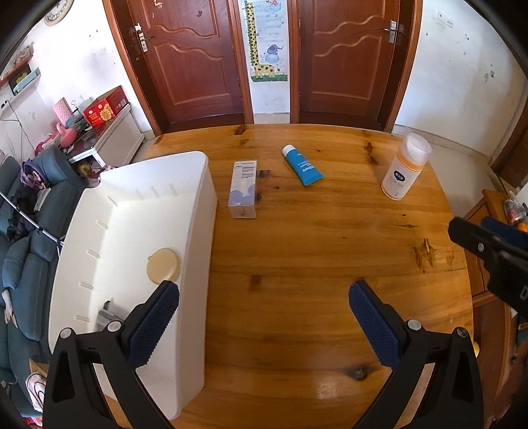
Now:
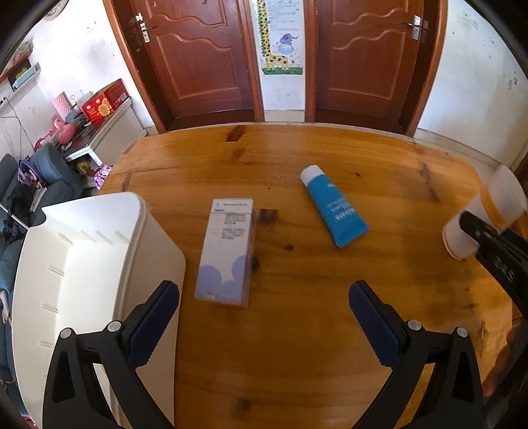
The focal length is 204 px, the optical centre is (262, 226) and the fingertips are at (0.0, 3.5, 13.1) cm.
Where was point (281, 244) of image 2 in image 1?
[273, 186]
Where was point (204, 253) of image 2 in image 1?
[232, 184]
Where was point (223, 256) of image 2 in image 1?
[243, 185]
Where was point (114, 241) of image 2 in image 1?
[162, 194]
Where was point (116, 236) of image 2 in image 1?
[169, 188]
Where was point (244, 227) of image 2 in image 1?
[253, 172]
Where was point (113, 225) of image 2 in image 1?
[171, 177]
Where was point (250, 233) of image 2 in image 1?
[256, 176]
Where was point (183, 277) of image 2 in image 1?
[216, 206]
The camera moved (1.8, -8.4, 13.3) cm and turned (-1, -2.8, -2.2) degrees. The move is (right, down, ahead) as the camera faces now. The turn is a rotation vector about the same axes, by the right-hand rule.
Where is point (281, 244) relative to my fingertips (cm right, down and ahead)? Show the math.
Match in image 1: (273, 186)
Lens distortion: small
Corrected for the turn = (273, 186) rotated by (1, 2.8, 2.2) degrees = (285, 183)
Shift in y = 183 − 244 = -61 px
Pixels from centre = 183 − 226 = -43 px
Depth = (focal length × move down − pixels from centre × move ahead) ÷ shift = (204 × (-8.4) − (-43) × 13.3) ÷ (-61) = (-1713.6 − (-571.9)) ÷ (-61) = -1141.7 ÷ (-61) = 18.7 cm
Right of the camera = (x − centre x) × depth ÷ focal length = (281 − 262) × 18.7 ÷ 204 = 1.7 cm
Down from the camera = (y − centre y) × depth ÷ focal length = (244 − 226) × 18.7 ÷ 204 = 1.6 cm
Offset = (right, down, depth) − fingertips = (1.7, 1.6, 18.7) − (0.0, 3.5, 13.1) = (1.7, -1.9, 5.6) cm
Between the fingers? no
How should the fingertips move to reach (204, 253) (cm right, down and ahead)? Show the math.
Match in image 1: (232, 184)
Lens distortion: small
Corrected for the turn = (232, 184) rotated by (1, 2.8, 2.2) degrees = (244, 180)
Shift in y = 180 − 253 = -73 px
Pixels from centre = 180 − 226 = -46 px
Depth = (focal length × move down − pixels from centre × move ahead) ÷ shift = (204 × (-8.4) − (-46) × 13.3) ÷ (-73) = (-1713.6 − (-611.8)) ÷ (-73) = -1101.8 ÷ (-73) = 15.1 cm
Right of the camera = (x − centre x) × depth ÷ focal length = (204 − 262) × 15.1 ÷ 204 = -4.3 cm
Down from the camera = (y − centre y) × depth ÷ focal length = (253 − 226) × 15.1 ÷ 204 = 2.0 cm
Offset = (right, down, depth) − fingertips = (-4.3, 2.0, 15.1) − (0.0, 3.5, 13.1) = (-4.3, -1.5, 2.0) cm
Between the fingers? no
